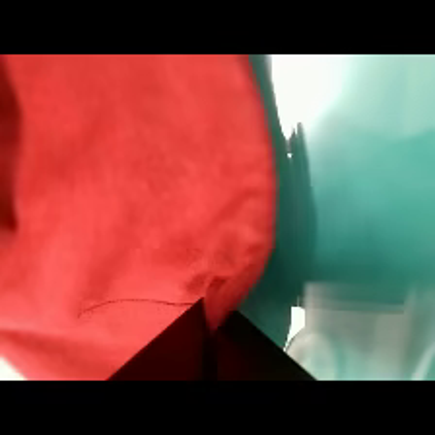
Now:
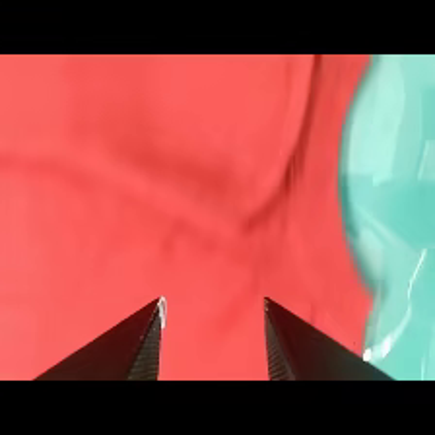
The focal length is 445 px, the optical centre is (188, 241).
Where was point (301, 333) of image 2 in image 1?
on the gripper
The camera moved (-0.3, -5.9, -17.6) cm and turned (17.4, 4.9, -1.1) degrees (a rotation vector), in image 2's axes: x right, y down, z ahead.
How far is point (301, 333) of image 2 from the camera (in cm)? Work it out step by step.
In image 1: it moves with the camera, so can't triangulate
Estimated depth ≈ 13.1 cm
